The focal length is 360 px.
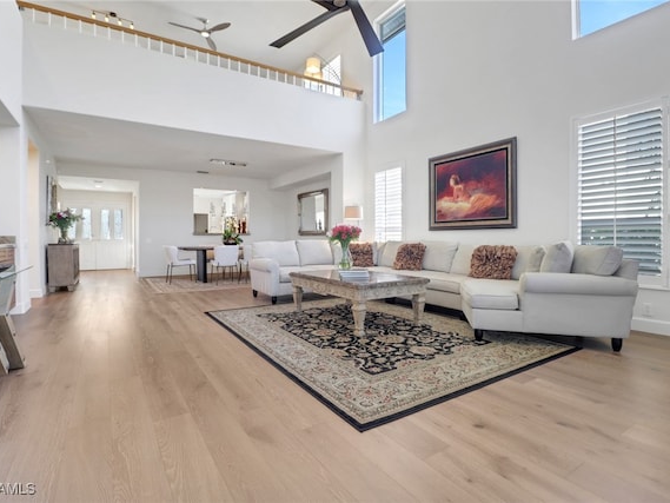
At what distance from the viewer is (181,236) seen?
28.7 feet

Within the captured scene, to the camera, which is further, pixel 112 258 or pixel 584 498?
pixel 112 258

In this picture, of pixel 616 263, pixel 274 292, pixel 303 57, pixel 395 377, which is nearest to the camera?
pixel 395 377

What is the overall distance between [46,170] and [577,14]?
7.99m

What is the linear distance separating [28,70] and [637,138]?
679 cm

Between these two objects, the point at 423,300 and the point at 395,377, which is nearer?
the point at 395,377

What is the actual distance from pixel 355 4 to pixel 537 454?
4214 mm

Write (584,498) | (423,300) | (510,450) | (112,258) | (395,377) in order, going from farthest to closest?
(112,258)
(423,300)
(395,377)
(510,450)
(584,498)

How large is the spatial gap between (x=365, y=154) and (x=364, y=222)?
1.32 metres

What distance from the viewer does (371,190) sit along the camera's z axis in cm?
683

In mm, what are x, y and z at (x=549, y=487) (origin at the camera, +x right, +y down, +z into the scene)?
(800, 880, 1337)

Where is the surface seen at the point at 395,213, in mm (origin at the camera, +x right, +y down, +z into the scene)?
(1067, -673, 6333)

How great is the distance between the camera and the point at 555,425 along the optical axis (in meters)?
1.77

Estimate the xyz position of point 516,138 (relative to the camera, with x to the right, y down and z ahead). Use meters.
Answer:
(2.28, -1.43, 4.50)

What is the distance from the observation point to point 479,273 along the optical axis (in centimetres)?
426

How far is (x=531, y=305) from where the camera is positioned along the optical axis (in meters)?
3.03

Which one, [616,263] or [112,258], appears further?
[112,258]

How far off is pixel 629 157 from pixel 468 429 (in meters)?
3.36

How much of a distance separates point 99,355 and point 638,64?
18.1ft

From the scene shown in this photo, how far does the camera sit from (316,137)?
6382 mm

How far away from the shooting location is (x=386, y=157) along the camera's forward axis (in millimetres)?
6496

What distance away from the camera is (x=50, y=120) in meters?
4.82

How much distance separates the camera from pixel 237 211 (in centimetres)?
1070
